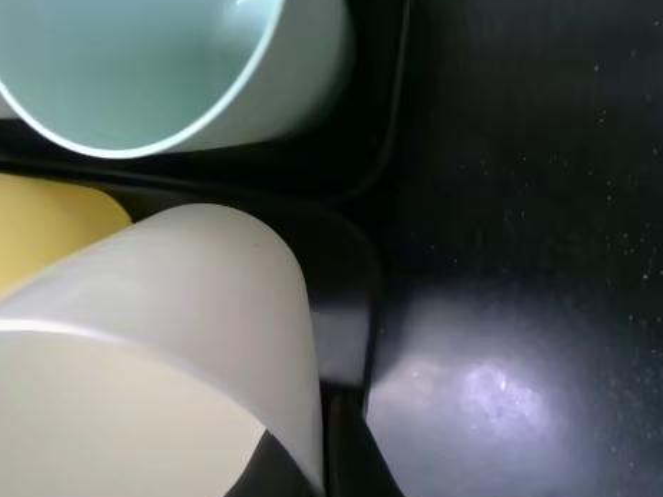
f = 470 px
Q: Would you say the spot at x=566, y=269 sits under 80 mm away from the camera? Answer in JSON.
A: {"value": false}
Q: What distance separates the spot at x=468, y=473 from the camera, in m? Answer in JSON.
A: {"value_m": 0.166}
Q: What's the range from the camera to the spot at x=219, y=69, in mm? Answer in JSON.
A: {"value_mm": 160}
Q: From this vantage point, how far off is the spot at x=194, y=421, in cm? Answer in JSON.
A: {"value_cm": 10.1}
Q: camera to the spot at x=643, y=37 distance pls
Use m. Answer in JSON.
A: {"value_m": 0.135}
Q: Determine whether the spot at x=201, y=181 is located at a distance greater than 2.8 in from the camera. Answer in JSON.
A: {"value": true}
